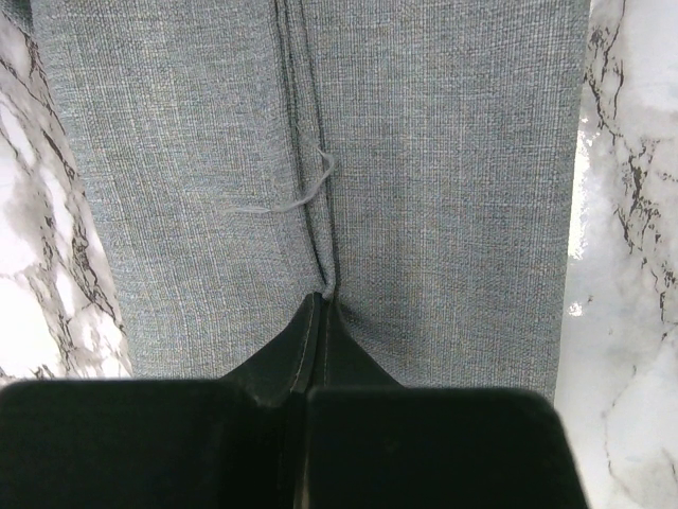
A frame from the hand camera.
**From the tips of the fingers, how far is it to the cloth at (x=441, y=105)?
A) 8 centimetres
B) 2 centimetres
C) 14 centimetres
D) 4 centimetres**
A) 8 centimetres

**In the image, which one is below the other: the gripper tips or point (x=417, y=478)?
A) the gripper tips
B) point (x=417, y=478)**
B) point (x=417, y=478)

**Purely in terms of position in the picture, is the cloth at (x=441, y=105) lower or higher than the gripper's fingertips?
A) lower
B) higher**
B) higher

